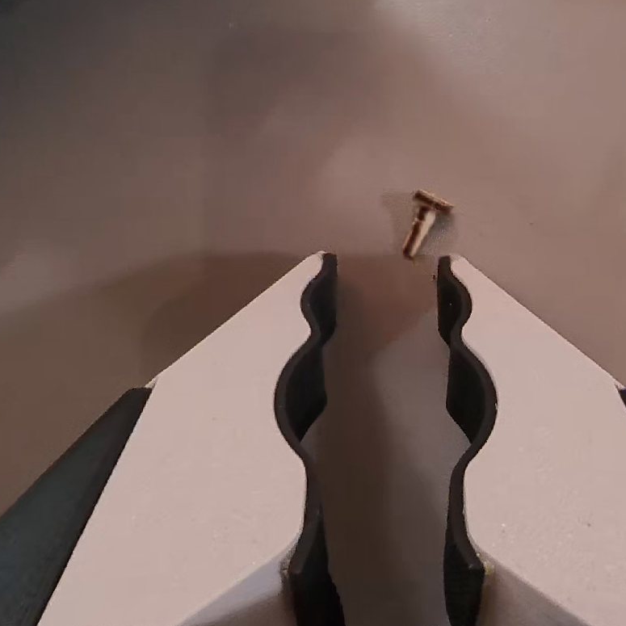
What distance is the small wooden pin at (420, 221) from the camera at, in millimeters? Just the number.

156

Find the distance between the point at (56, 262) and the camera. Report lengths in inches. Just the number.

7.3

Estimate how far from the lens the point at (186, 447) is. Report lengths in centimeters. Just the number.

8.7

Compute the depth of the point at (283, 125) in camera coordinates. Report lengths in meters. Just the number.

0.176

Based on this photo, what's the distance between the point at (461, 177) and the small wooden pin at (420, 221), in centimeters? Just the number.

1.6

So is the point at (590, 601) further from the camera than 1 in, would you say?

Yes

